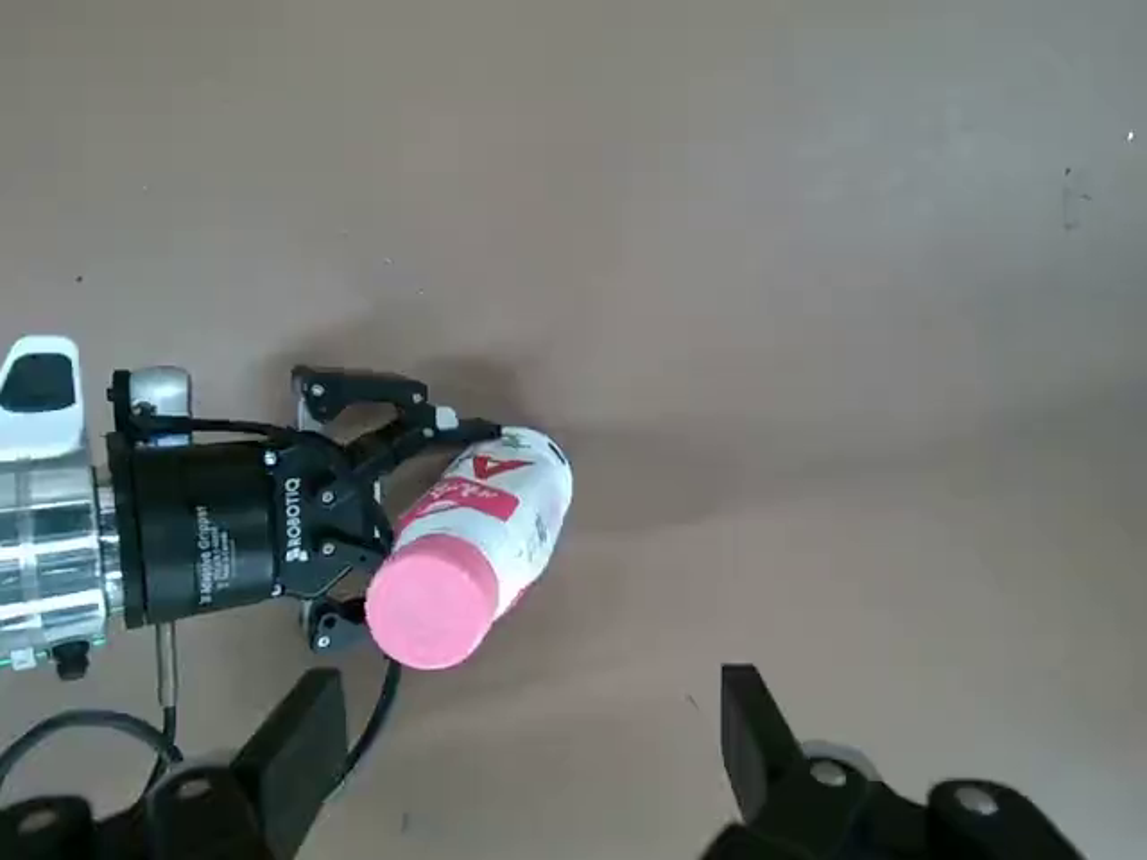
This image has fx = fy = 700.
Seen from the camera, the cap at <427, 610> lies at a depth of 21 centimetres.
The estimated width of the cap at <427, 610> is 4 centimetres.
